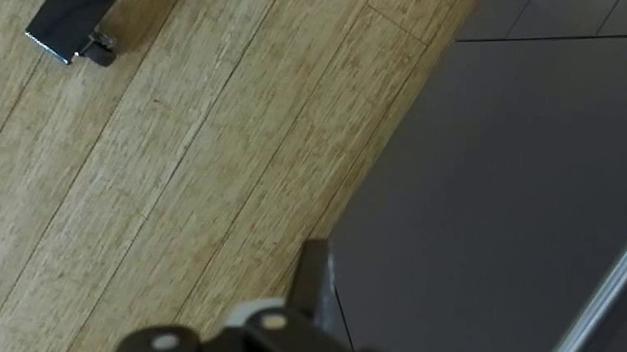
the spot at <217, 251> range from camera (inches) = 44.9
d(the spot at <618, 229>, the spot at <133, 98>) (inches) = 34.5
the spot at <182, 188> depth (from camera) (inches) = 43.9
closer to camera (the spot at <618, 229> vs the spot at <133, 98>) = spot at <618, 229>
